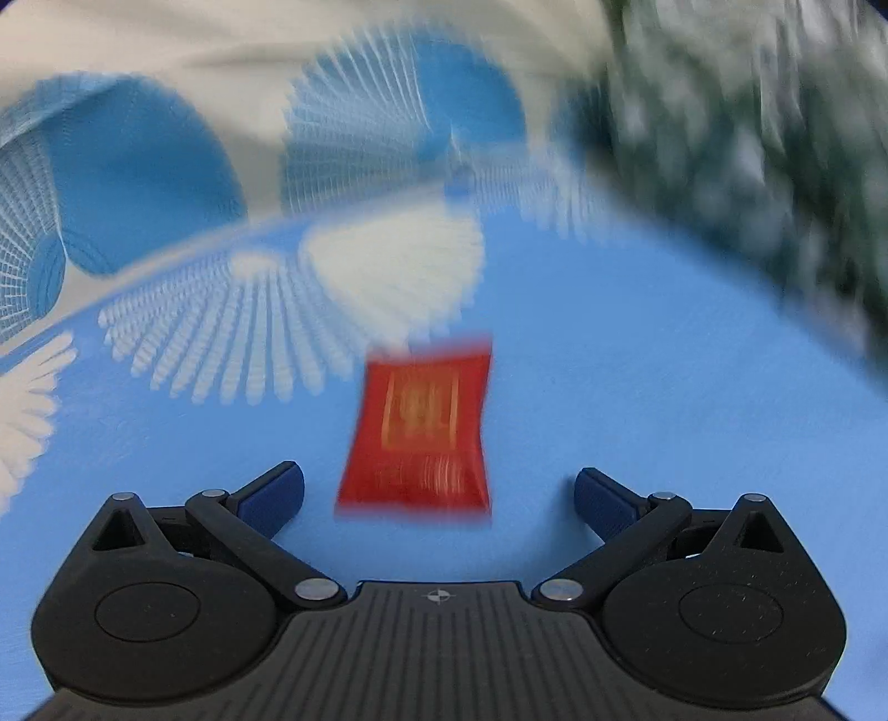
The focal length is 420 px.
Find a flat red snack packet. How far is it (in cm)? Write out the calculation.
Position in the image: (418, 430)
Edge pixels: (356, 427), (480, 428)
Apparent span = sqrt((480 - 356)^2 + (428 - 427)^2) = 124 px
Actual span ≈ 4.9 cm
Distance = focal length * actual span / apparent span = 420 * 4.9 / 124 = 16.6 cm
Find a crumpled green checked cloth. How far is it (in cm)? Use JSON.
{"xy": [749, 128], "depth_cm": 20.2}
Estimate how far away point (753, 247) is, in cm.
24.5
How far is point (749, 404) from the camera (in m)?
0.17
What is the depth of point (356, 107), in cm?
24.4
